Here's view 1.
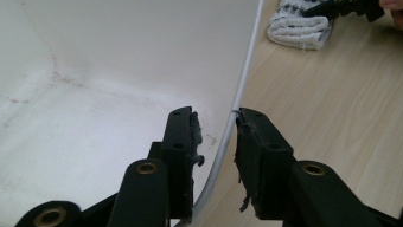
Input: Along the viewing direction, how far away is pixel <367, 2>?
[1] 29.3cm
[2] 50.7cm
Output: 1
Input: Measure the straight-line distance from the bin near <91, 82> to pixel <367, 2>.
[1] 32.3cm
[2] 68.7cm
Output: 1
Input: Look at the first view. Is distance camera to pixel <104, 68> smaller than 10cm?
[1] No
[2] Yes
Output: 1
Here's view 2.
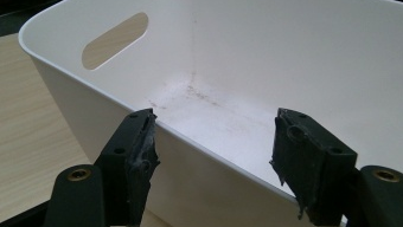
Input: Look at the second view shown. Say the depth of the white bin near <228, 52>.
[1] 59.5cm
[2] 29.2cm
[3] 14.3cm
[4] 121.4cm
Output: 2
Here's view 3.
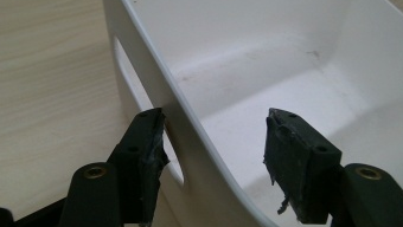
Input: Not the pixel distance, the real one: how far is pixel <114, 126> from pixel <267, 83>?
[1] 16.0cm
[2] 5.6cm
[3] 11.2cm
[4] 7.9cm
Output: 1
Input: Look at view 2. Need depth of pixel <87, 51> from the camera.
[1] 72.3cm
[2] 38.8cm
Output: 2
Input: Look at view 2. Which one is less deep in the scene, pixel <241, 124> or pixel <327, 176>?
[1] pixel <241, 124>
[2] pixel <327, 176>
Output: 2
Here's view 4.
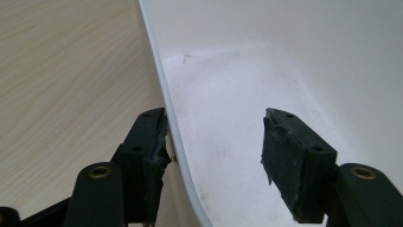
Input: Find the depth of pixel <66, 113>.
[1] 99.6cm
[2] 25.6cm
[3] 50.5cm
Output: 2
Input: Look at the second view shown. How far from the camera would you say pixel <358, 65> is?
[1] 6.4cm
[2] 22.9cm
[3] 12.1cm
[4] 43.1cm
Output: 2
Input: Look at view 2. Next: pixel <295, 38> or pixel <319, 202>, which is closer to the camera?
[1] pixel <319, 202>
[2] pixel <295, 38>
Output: 1
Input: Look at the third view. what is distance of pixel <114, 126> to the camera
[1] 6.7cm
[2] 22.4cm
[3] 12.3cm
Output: 2
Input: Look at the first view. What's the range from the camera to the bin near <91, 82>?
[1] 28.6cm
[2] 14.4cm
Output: 1
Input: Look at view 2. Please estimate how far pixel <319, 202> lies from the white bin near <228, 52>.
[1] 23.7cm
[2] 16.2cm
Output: 1
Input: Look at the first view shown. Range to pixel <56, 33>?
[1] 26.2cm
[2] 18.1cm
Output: 1
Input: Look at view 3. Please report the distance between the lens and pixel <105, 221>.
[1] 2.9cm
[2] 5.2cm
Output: 2
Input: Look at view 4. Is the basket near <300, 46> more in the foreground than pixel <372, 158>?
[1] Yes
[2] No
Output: 2
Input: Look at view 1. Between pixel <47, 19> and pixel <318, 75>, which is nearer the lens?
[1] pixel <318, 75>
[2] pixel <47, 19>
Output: 2
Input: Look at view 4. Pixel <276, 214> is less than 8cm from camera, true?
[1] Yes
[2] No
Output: 2
